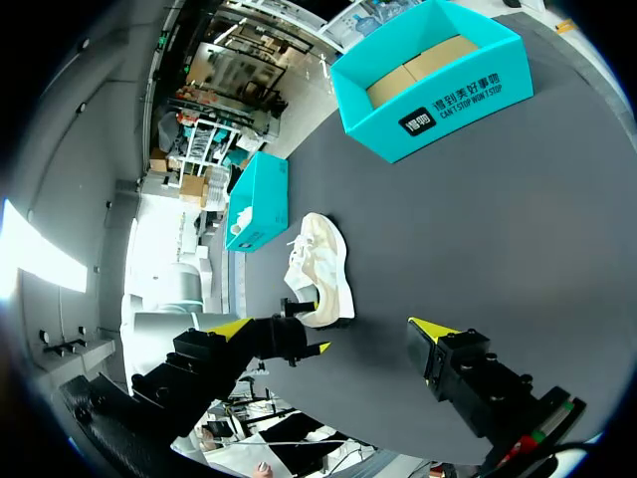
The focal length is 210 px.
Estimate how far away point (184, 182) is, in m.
2.32
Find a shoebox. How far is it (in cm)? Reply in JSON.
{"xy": [428, 111], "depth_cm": 26.6}
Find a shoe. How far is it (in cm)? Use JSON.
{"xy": [323, 263], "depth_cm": 45.0}
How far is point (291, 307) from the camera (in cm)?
39.0
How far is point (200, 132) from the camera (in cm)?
266.0
